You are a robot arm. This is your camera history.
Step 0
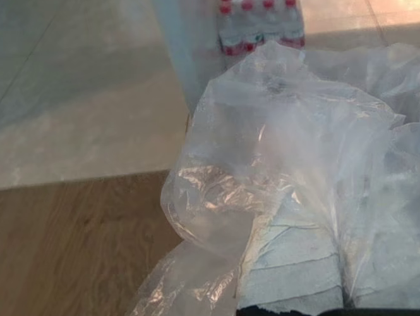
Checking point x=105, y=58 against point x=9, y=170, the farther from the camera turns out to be point x=105, y=58.
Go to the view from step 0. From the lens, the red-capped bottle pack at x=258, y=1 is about 3.6 feet away.
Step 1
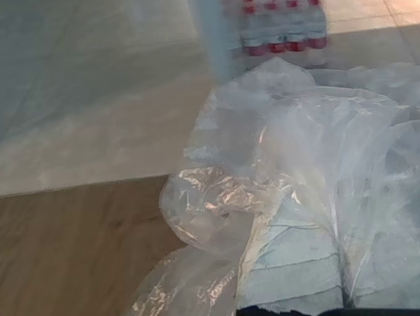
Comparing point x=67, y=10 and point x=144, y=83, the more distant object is point x=67, y=10.
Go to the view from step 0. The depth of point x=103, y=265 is 3.0 feet.
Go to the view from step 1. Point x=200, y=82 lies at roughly 4.1 feet from the camera.
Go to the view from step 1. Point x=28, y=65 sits 5.0 feet from the camera.
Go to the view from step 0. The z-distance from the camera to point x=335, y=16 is 4.4 feet.
